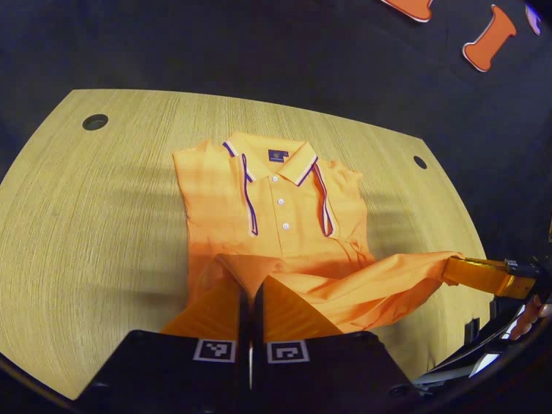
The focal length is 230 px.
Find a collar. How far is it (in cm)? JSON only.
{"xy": [295, 170], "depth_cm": 41.8}
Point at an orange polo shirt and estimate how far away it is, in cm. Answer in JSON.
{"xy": [275, 205], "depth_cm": 36.6}
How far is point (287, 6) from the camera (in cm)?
31.8
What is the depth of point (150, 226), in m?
0.30
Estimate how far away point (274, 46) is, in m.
0.41
